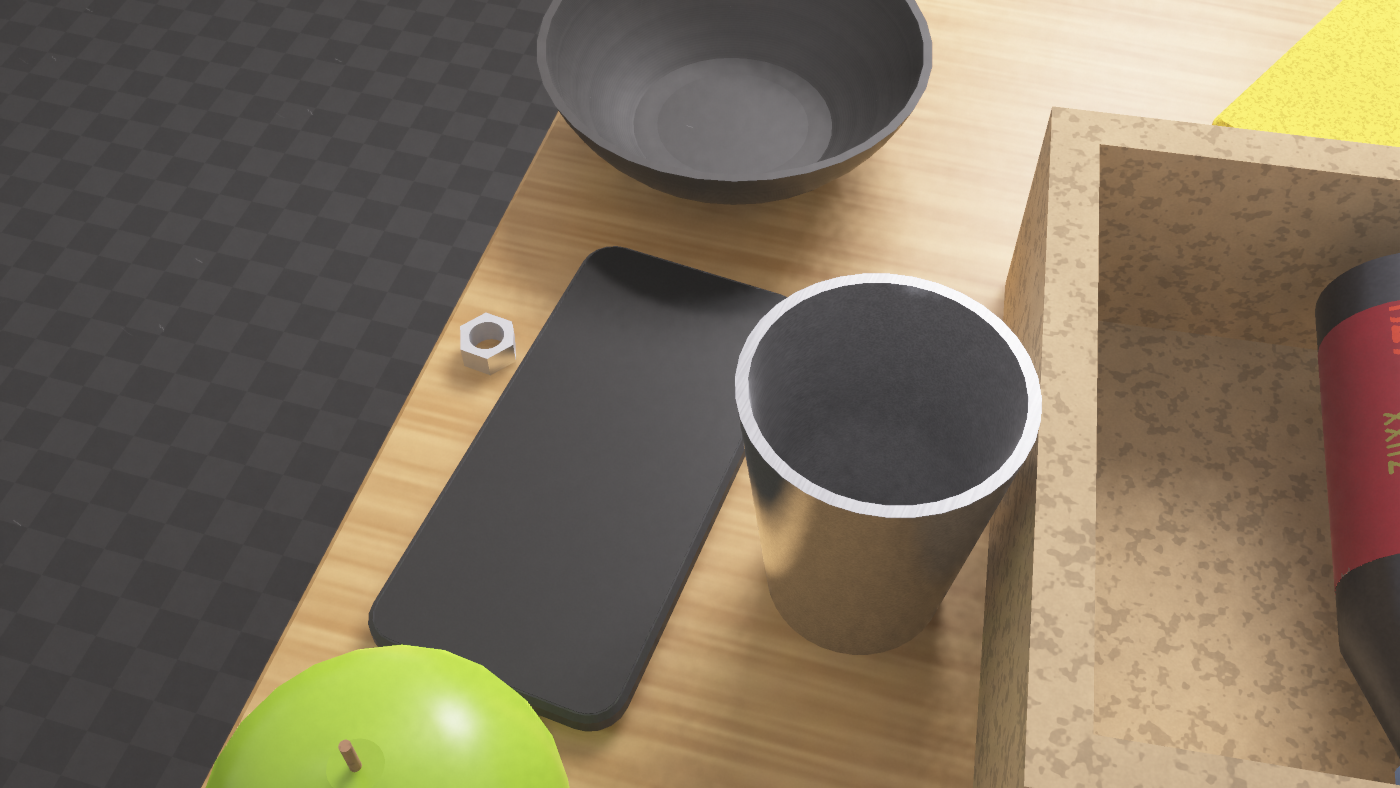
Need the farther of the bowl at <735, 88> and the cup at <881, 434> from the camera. The bowl is the farther one.
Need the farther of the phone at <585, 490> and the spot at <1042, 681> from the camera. The phone at <585, 490> is the farther one.
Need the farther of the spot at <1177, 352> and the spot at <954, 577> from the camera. The spot at <1177, 352> is the farther one.
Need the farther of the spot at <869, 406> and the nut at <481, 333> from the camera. The nut at <481, 333> is the farther one.
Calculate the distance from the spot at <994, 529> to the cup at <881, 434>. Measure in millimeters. I get 43 millimeters.
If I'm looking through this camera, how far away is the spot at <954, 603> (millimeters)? Maybe 376 millimeters.
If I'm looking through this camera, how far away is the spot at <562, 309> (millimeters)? Depth: 429 millimeters.
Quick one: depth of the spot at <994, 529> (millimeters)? I'd estimate 378 millimeters.
